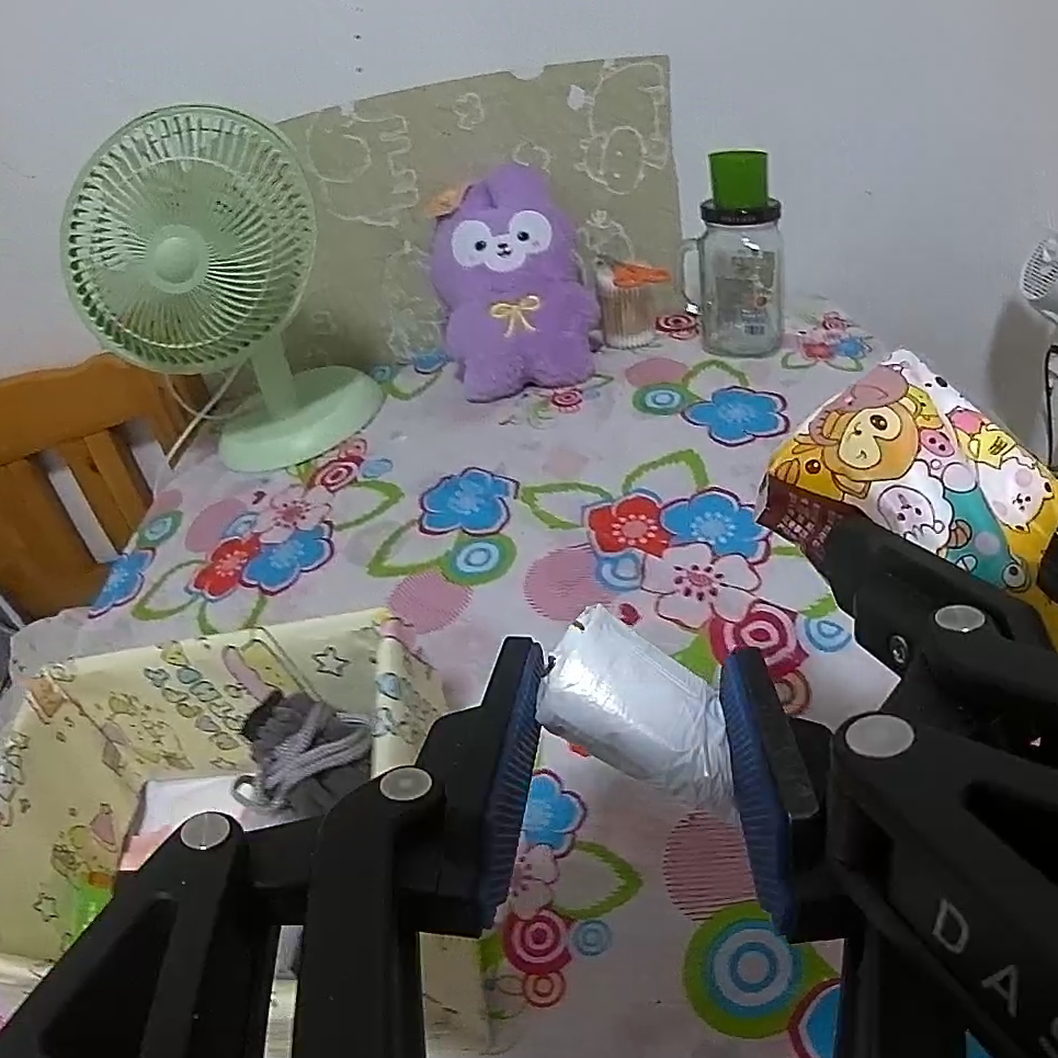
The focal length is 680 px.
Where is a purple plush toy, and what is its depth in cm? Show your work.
Location: (512, 295)
Opposite edges: (438, 294), (577, 267)
Span in pixels = √((577 - 438)² + (294 - 267)²) = 142 px
True span ≈ 13.0 cm
Depth = focal length · true span / span in pixels = 680 · 13.0 / 142 = 62.3 cm
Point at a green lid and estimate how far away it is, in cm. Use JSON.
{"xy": [738, 172], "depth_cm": 53.2}
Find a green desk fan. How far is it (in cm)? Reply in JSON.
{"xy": [190, 216], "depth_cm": 38.0}
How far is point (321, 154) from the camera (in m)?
0.570
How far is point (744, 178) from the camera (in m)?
0.533
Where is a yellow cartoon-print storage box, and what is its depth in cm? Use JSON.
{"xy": [99, 726], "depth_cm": 24.2}
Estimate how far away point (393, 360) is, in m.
0.708
